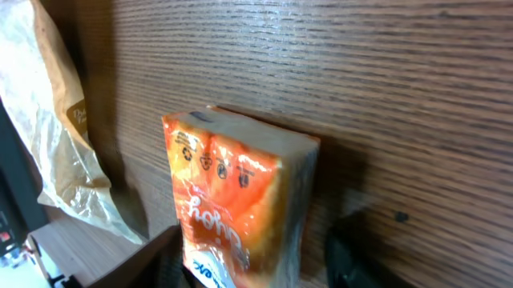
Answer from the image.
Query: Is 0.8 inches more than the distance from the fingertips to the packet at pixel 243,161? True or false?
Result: False
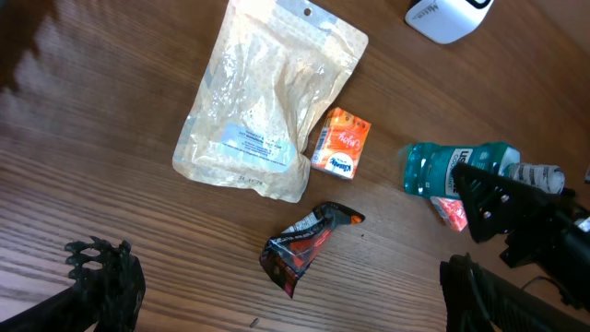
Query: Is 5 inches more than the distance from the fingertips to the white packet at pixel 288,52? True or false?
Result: False
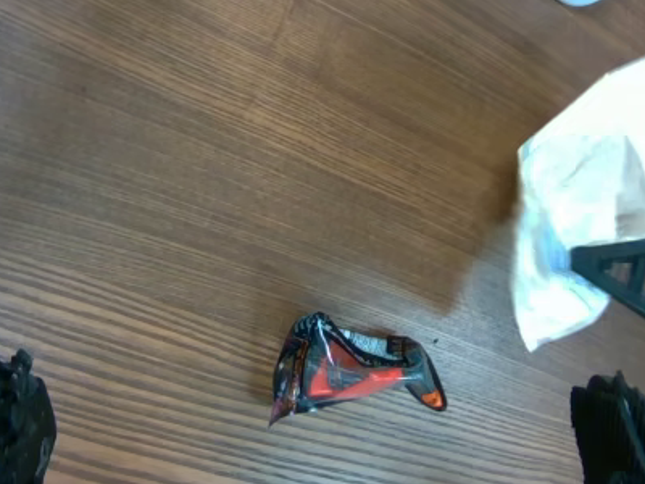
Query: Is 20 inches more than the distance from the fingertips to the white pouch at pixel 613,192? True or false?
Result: True
